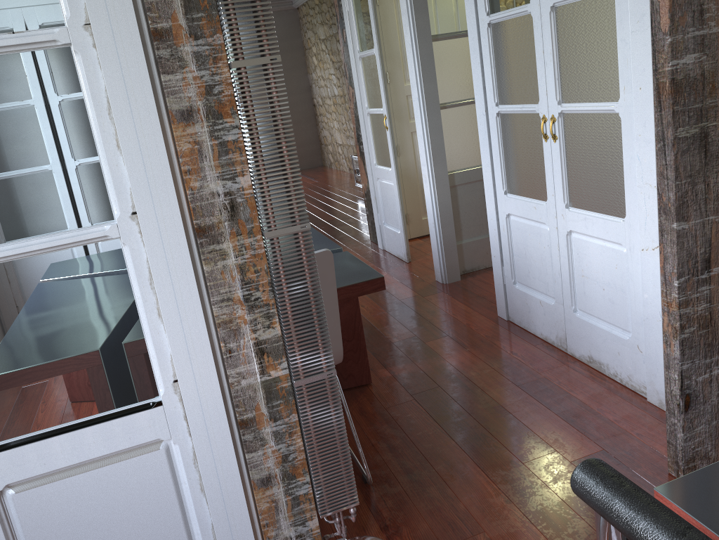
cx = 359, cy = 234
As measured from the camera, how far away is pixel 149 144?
140 centimetres

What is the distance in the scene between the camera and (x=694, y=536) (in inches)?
19.4

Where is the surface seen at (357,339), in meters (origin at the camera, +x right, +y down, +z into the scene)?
(-0.01, 0.49, 2.93)

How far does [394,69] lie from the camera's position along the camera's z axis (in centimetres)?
512

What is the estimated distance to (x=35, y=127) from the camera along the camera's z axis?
1346 mm

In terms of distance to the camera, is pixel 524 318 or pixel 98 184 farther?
pixel 524 318

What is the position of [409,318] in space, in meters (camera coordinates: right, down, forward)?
(0.30, 0.50, 3.71)

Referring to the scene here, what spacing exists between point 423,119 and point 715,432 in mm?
2499

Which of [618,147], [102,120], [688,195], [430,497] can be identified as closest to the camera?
[102,120]

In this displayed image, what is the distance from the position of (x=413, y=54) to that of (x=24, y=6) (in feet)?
9.32

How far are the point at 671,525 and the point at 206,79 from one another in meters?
1.23

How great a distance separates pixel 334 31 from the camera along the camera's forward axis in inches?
363

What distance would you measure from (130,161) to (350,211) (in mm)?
5689

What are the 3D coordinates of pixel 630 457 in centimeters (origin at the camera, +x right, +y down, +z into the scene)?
(95, 78, 218)

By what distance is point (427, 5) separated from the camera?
150 inches

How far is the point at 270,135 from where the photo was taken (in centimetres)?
151

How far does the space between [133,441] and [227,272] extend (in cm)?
48

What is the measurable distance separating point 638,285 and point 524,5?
1287mm

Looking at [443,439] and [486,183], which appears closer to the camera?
[443,439]

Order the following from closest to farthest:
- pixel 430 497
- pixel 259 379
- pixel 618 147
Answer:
pixel 259 379
pixel 430 497
pixel 618 147

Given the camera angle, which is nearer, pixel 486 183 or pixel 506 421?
pixel 506 421

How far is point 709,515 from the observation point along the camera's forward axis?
2.93 feet

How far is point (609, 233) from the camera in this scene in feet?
8.21
